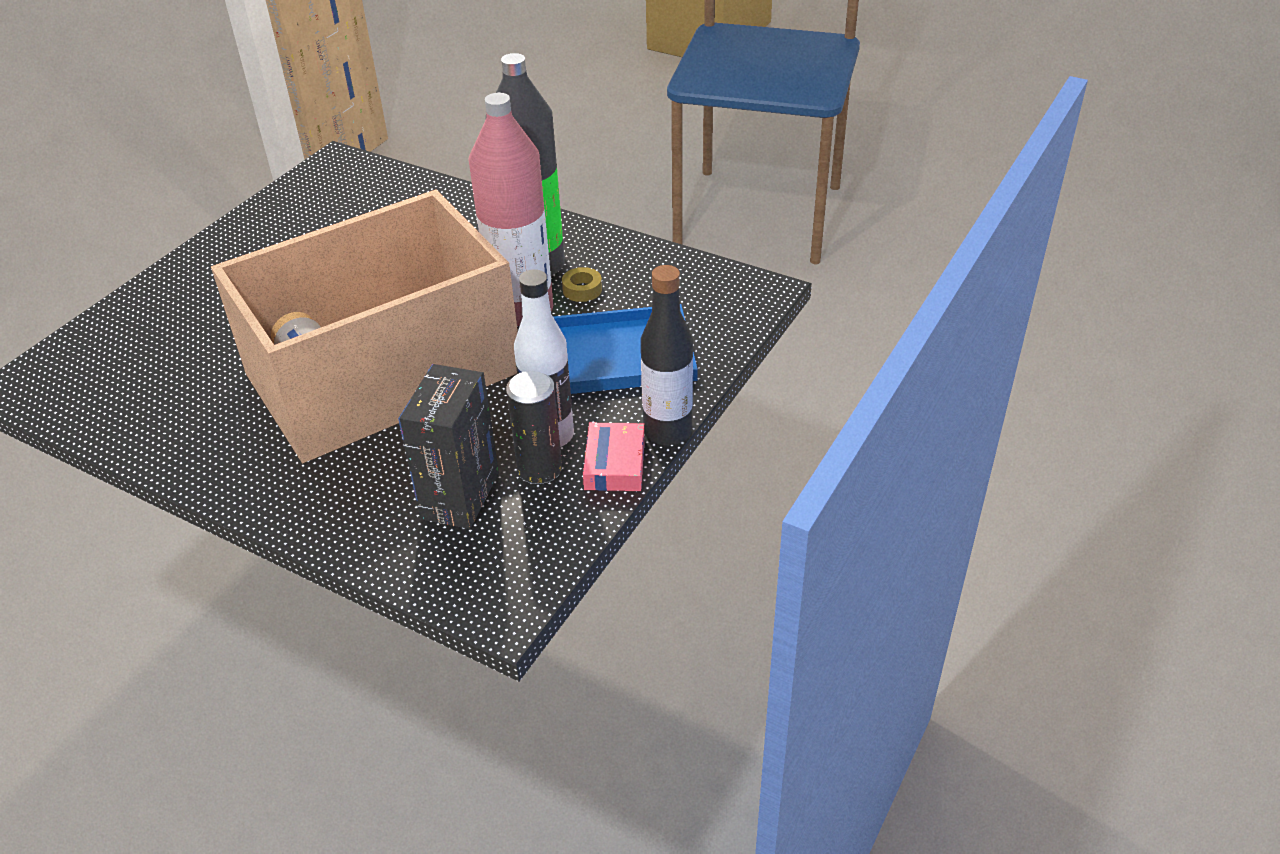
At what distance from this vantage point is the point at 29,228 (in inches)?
134.91

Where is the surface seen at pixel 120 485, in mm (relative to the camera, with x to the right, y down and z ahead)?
(-624, 70, 1435)

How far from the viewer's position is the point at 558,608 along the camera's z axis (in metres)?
1.257

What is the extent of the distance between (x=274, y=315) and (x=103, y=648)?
114.8 cm

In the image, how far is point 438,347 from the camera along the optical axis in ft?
4.729

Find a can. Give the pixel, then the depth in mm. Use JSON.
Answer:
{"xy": [534, 426], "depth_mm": 1325}

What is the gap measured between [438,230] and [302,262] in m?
0.186

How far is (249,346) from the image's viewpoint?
142.1 cm

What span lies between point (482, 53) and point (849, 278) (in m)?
1.763

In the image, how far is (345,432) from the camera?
1437 mm

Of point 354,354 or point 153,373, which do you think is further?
point 153,373

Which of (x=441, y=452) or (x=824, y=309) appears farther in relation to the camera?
(x=824, y=309)

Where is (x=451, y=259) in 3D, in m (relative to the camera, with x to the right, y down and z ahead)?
(-0.249, -0.222, 1.579)

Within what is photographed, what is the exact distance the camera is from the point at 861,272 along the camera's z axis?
3.166 meters

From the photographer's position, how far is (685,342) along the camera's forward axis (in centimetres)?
134.4

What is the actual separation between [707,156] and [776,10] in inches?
46.30

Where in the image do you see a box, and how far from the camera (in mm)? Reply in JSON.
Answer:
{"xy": [614, 456], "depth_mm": 1385}

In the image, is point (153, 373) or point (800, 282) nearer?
point (153, 373)

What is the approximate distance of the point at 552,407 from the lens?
132.5 centimetres
